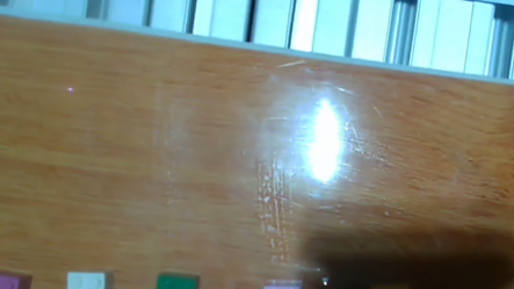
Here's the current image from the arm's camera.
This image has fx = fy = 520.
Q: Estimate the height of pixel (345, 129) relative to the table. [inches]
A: 0.0
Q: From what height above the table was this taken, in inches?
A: 9.2
